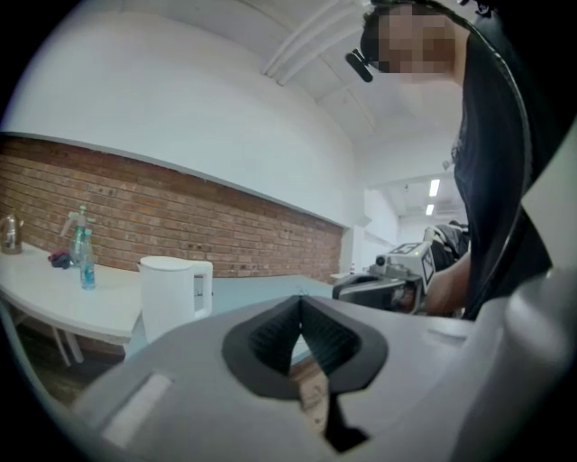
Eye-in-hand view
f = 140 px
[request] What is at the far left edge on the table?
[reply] It is a shiny metallic kettle or pot.
[request] Camera distance of pixel (344, 150), in m? Number only.
[reply] 1.89
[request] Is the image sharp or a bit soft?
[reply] The image is a bit soft, with dark corners and wide-angle distortion.
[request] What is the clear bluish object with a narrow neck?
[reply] It is a plastic bottle standing on the white table.
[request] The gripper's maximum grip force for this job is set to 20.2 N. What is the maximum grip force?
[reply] 20.2 N
[request] Which is the more faraway one, the brick wall at (181, 211) or pixel (273, 243)?
[reply] pixel (273, 243)
